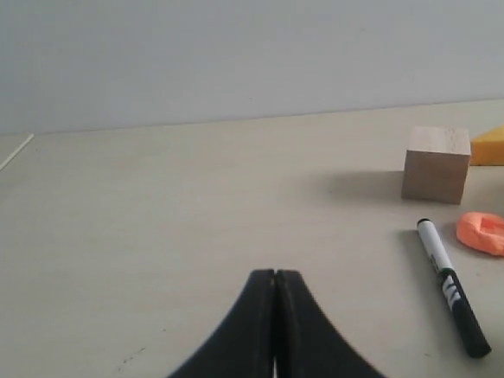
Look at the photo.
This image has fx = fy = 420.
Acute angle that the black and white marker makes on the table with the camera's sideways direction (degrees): 87
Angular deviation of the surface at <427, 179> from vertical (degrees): 1
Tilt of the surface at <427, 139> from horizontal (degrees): 1
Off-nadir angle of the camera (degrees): 57
